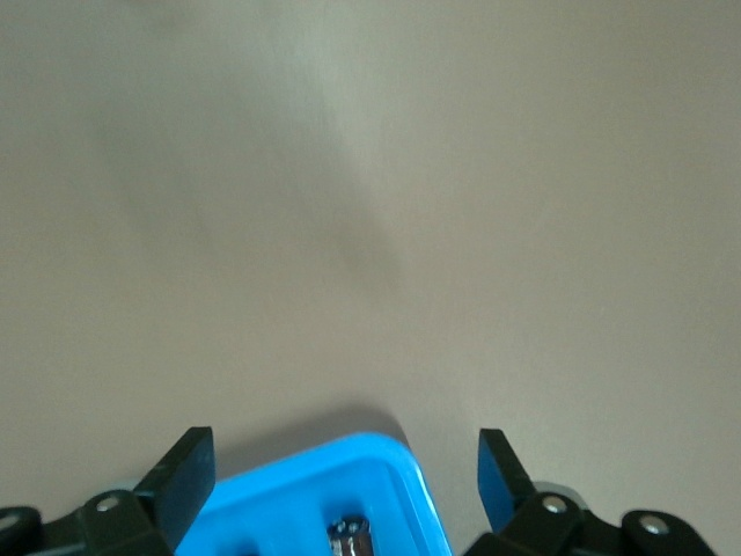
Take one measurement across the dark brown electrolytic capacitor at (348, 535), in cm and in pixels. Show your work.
Real span ≈ 2.8 cm
Edges: (328, 535), (369, 535)
Span in the image = 369 − 328 = 41 px
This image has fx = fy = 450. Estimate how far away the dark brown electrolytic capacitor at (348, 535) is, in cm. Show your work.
Distance from the camera = focal length × real span ÷ span in the image = 450 × 2.8 ÷ 41 = 30.7 cm
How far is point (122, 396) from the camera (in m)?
0.318
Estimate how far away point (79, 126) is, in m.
0.319
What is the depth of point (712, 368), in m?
0.310
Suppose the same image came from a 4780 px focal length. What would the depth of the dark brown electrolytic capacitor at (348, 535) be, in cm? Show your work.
Distance from the camera = focal length × real span ÷ span in the image = 4780 × 2.8 ÷ 41 = 326.4 cm
